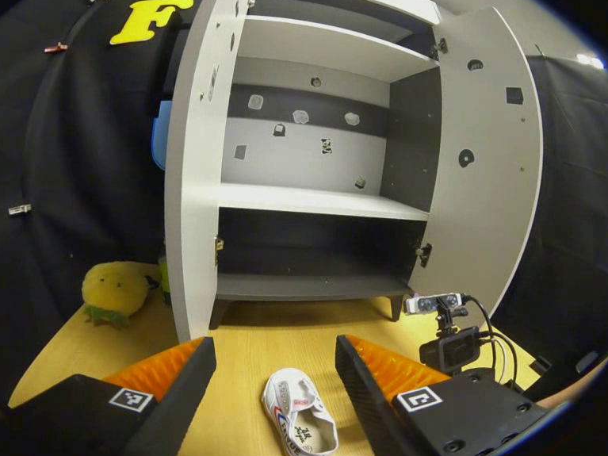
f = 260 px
Could you tell me how far apart the yellow plush toy located at (x=114, y=294) and the point at (x=361, y=211) really are?

59.3 cm

The stand located at (x=446, y=329) is how far from the camera?

29.1 cm

Order the point at (x=423, y=201) and the point at (x=361, y=211) by distance to the camera: which is closest?

The point at (x=361, y=211)

Need the farther of the point at (x=134, y=316) and the point at (x=170, y=240) from the camera.

The point at (x=134, y=316)

